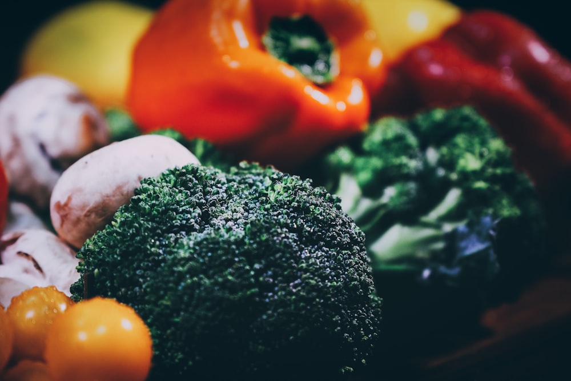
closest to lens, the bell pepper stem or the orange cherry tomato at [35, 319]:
orange cherry tomato
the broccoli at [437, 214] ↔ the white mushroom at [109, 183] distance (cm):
13.2
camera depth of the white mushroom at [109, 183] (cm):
23.8
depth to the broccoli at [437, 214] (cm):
29.2
